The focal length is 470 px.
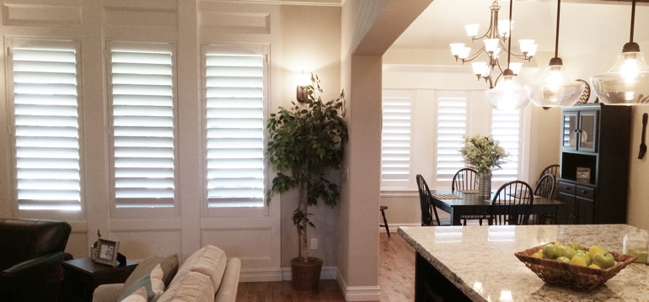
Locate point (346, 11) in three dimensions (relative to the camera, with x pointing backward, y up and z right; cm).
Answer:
(-411, 124, 20)

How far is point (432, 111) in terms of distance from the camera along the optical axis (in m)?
6.67

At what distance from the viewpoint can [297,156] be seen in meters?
4.09

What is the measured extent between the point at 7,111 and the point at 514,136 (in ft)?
20.3

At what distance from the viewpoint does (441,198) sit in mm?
4914

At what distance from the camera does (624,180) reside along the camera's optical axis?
16.7ft

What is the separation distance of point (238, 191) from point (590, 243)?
2.90 metres

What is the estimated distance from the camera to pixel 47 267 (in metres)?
3.30

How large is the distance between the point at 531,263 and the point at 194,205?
126 inches

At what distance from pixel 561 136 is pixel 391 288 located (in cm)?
311

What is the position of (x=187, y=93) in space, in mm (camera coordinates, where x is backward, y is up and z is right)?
(-4223, 520, -1243)

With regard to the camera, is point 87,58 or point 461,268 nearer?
point 461,268

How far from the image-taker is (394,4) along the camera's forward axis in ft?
7.84

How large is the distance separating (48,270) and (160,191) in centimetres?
118

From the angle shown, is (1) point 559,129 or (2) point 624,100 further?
(1) point 559,129

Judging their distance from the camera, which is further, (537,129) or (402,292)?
(537,129)

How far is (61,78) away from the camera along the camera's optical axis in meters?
4.13

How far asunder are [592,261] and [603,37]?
450 centimetres

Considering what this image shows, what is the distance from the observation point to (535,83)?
227 cm

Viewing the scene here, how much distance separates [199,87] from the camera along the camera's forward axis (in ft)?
13.9

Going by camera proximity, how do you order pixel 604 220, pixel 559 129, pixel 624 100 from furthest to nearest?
pixel 559 129, pixel 604 220, pixel 624 100

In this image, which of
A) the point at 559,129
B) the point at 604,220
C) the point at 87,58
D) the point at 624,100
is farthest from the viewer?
the point at 559,129

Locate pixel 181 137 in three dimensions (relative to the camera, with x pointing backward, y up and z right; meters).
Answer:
(-4.25, 0.12, -1.30)
